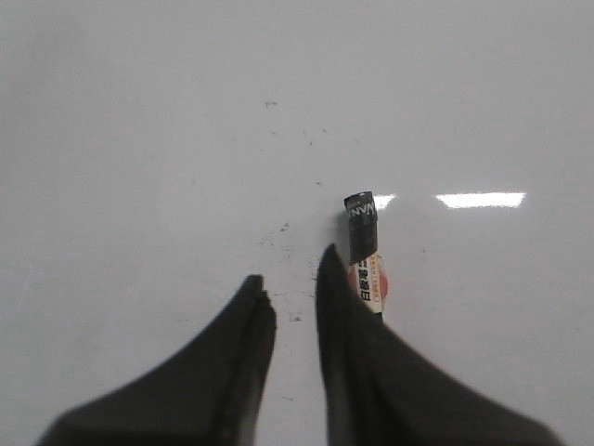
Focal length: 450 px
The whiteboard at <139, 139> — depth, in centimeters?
Around 35.1 centimeters.
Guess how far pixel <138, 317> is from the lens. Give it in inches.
Around 13.5 inches.
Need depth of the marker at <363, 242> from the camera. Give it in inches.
Around 12.0 inches.
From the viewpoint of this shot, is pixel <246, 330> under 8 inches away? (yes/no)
Yes.
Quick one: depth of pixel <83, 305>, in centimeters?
Around 34.6 centimeters.
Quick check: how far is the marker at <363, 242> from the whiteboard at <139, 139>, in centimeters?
Around 18.7 centimeters.
